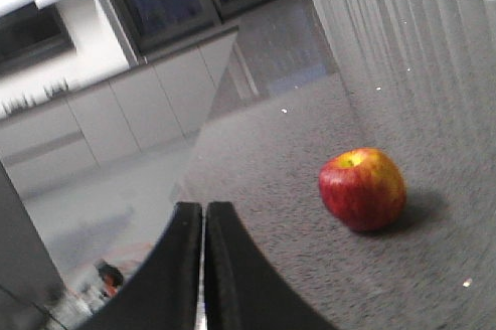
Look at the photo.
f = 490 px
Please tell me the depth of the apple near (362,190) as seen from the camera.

41.8 centimetres

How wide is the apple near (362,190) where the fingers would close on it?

7.0 centimetres

